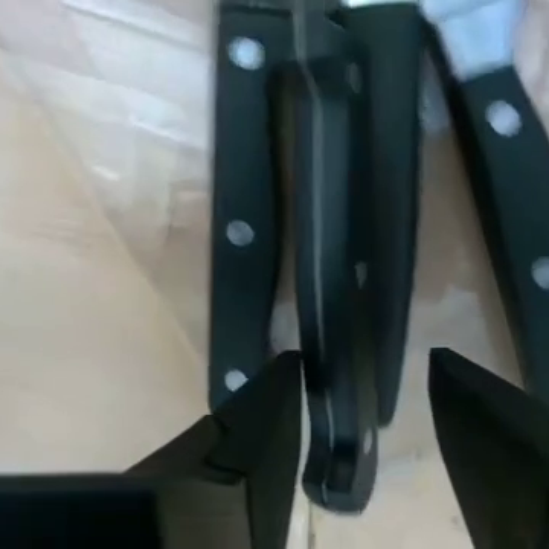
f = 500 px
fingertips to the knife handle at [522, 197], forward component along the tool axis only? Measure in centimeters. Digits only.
0.8
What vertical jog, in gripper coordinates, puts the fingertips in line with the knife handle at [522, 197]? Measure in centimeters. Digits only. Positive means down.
-3.6
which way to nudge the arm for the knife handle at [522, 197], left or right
right
